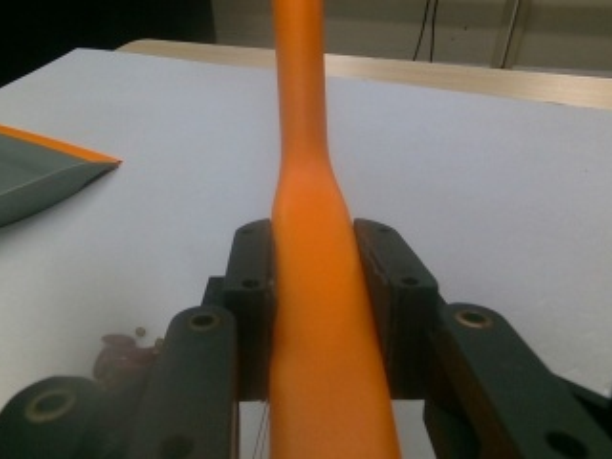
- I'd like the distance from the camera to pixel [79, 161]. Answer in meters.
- About 0.305 m.
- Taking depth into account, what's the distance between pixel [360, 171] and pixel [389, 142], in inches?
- roughly 1.6 in
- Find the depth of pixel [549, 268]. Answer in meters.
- Somewhere near 0.210 m.
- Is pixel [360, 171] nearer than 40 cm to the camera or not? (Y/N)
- Y
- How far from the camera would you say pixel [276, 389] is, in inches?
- Roughly 2.8 in.
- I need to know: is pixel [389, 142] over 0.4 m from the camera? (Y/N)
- N
